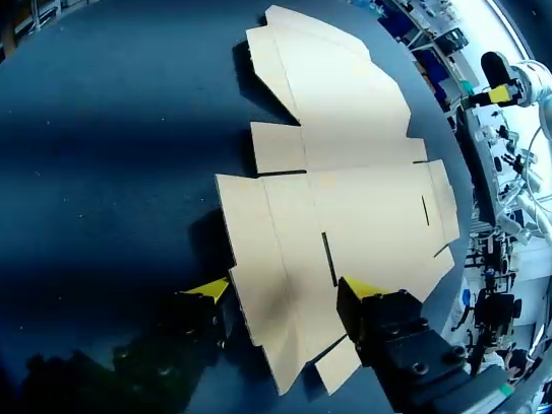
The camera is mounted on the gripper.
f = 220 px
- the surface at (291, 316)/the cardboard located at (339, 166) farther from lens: The cardboard located at (339, 166)
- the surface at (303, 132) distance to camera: 0.16 meters
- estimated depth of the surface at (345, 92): 0.20 meters
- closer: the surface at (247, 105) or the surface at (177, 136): The surface at (177, 136)
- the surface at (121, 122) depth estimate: 0.11 meters
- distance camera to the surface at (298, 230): 0.15 meters
